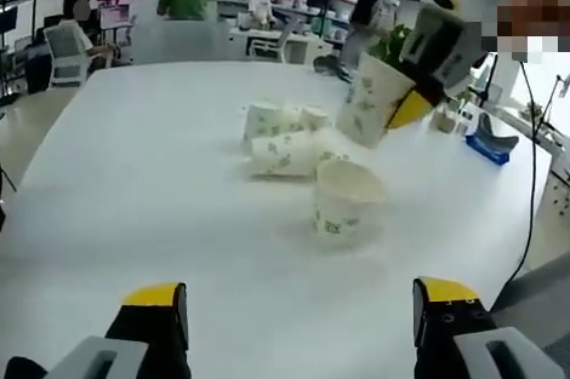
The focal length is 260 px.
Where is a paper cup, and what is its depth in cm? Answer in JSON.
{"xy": [348, 190], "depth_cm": 25.7}
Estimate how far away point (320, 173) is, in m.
0.268
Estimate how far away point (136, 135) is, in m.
0.418
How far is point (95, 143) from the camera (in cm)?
36.9
